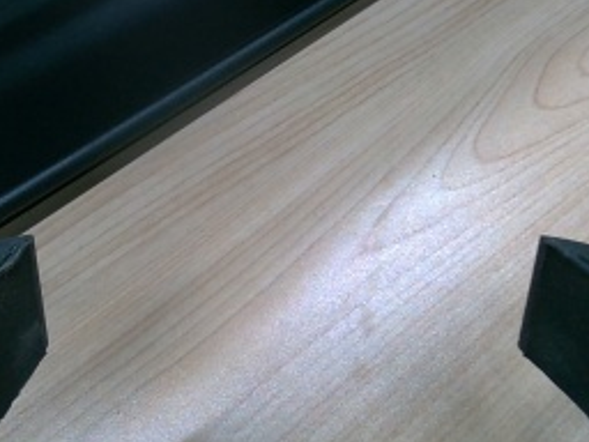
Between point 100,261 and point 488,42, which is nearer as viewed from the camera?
point 100,261

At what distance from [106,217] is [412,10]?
190 millimetres

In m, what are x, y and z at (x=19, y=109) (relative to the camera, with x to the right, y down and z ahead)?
(-0.136, -0.056, 0.233)

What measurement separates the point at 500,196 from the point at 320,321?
0.081 m

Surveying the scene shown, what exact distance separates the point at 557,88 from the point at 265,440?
18.4 cm

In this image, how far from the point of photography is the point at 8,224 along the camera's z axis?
201mm

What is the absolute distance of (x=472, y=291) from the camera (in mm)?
168

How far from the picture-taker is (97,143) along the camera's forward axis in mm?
212

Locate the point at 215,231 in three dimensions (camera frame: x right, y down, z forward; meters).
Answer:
(-0.032, 0.004, 0.195)

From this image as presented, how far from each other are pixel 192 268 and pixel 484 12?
19.6 cm

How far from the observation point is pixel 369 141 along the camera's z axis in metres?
0.216

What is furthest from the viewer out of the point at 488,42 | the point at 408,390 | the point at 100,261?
the point at 488,42

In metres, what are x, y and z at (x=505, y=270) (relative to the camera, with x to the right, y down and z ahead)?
(0.067, 0.016, 0.172)

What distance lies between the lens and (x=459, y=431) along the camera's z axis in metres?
0.142

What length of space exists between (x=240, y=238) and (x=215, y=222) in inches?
0.55

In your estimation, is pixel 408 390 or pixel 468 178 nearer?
pixel 408 390

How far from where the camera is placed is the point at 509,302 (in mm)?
164

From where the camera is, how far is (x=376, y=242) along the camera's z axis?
0.603 ft

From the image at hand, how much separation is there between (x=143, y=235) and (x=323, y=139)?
0.087m

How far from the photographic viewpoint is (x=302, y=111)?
232 millimetres

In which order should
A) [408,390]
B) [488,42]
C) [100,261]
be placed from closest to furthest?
[408,390]
[100,261]
[488,42]

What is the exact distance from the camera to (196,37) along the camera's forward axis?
0.826 ft

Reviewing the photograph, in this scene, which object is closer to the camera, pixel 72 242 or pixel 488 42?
pixel 72 242
